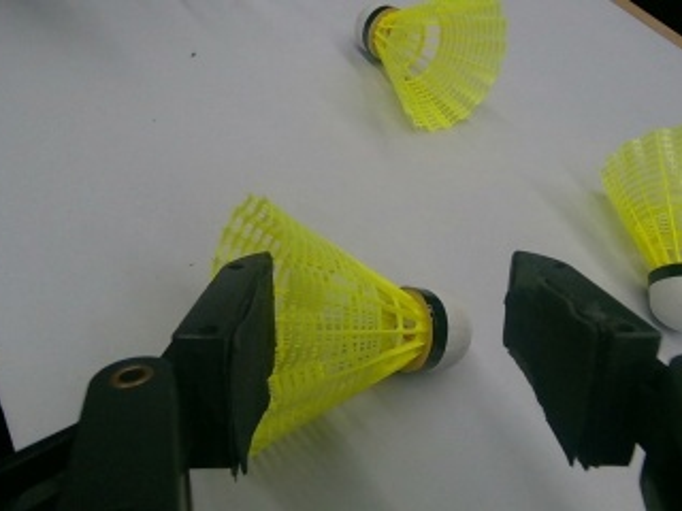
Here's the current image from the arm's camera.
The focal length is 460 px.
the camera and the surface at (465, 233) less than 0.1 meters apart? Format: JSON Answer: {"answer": false}
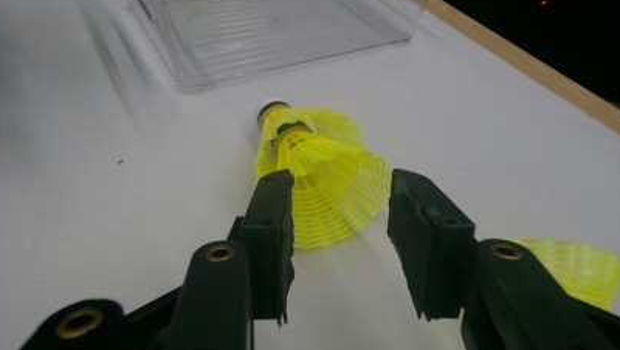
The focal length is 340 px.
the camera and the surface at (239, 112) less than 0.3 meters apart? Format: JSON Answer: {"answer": true}
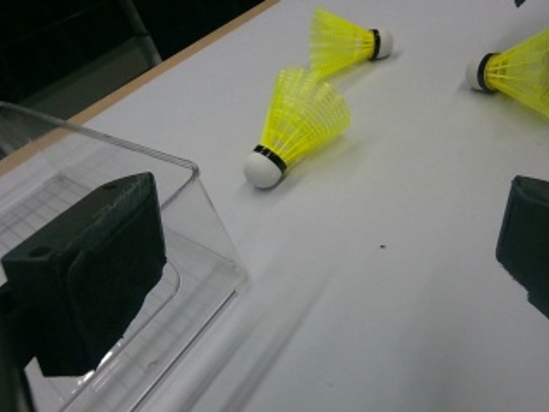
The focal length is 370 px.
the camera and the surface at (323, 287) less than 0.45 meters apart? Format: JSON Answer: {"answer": true}
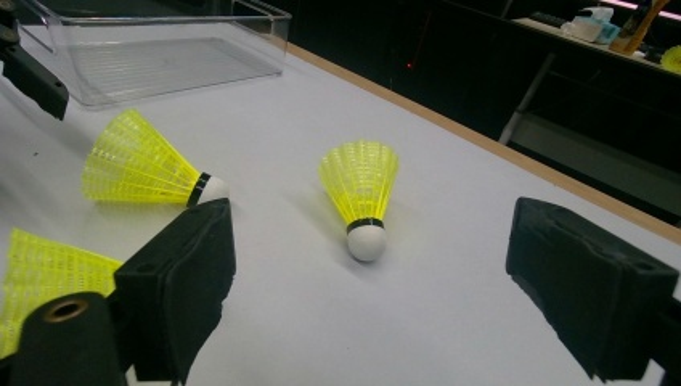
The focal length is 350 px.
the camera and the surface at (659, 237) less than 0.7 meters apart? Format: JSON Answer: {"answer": true}
